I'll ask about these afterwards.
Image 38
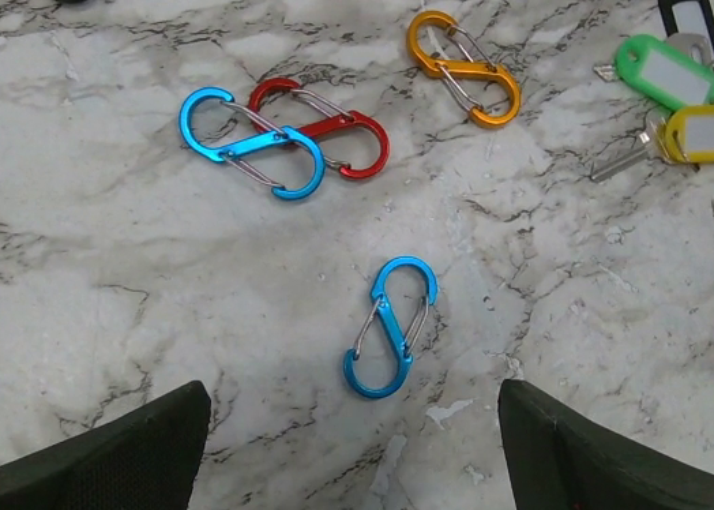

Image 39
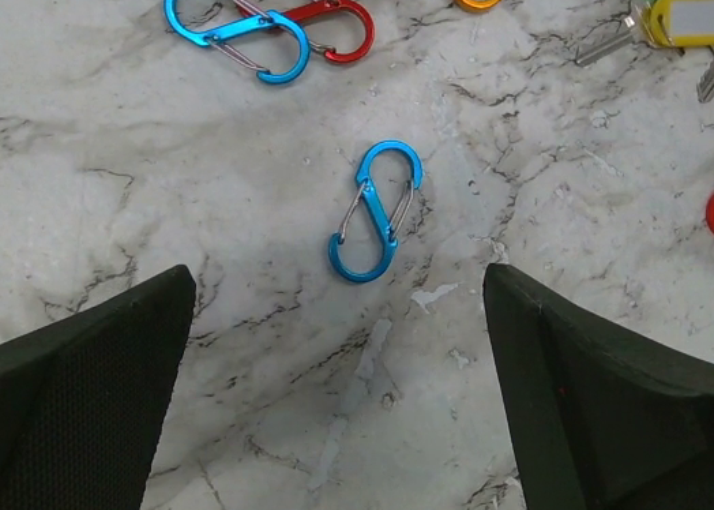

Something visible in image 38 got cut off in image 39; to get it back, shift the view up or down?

Up

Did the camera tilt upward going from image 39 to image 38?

Yes

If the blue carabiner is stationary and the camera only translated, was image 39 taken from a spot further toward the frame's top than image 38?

No

